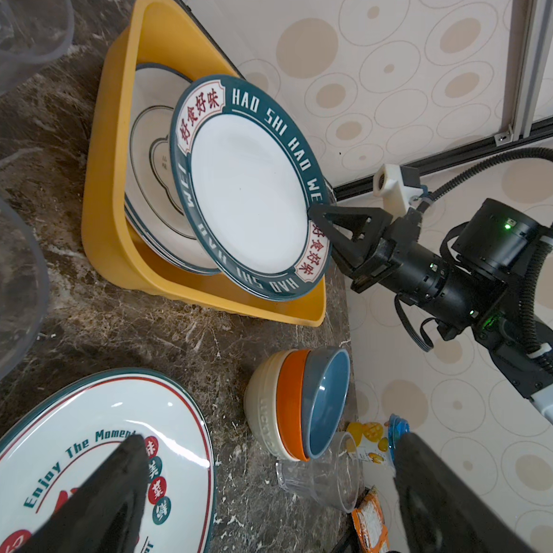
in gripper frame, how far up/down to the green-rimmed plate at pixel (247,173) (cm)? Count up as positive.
2.7
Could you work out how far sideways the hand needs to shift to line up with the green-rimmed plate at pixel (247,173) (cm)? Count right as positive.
-1.8
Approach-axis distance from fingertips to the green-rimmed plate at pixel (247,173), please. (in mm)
258
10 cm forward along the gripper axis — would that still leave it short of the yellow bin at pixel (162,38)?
Yes.
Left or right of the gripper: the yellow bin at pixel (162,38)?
left
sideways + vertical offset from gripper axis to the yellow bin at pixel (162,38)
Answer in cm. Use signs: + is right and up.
-9.5, 13.5
